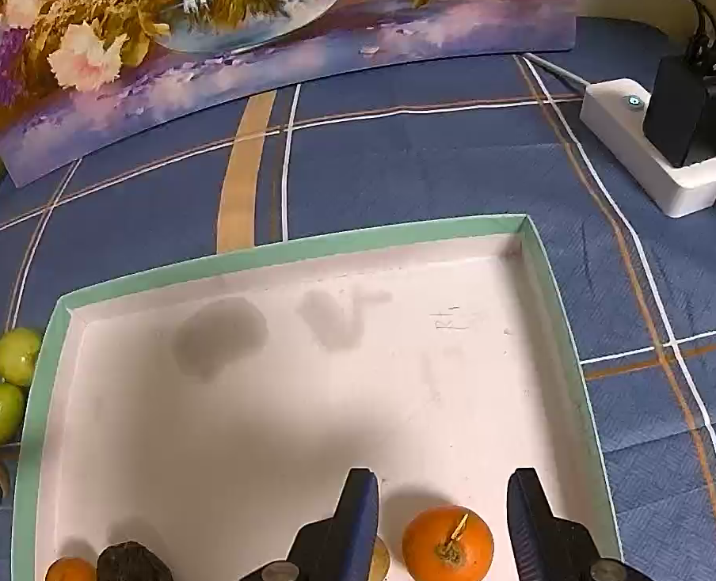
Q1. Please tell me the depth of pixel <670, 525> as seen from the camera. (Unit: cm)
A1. About 16.1 cm.

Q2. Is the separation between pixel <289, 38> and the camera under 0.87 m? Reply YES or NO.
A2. YES.

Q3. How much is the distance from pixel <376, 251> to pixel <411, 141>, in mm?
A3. About 110 mm.

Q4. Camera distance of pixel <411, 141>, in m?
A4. About 0.324 m.

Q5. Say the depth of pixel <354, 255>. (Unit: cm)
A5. About 25.8 cm.

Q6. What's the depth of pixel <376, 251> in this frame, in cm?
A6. About 25.6 cm.

